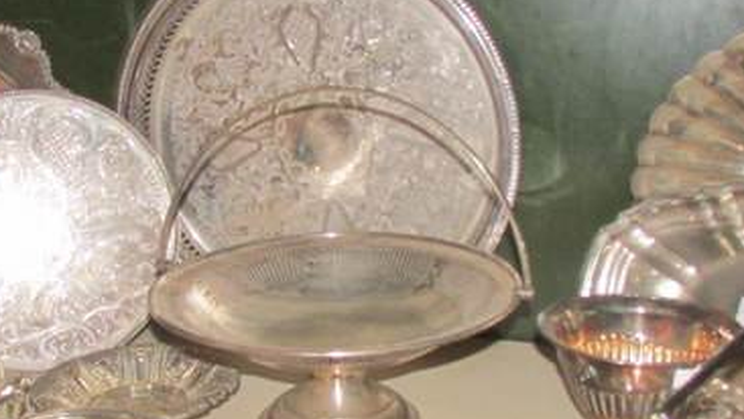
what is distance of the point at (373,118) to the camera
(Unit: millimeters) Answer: That's 1152 mm.
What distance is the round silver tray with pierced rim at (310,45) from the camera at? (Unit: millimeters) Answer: It's roughly 1150 mm from the lens.
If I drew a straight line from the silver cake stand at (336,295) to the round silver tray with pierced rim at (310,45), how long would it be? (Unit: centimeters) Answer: I get 19.1 cm.
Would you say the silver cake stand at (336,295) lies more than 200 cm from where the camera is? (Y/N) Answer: N
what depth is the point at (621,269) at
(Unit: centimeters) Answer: Approximately 106.1 cm.
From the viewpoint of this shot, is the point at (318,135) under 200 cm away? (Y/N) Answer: Y
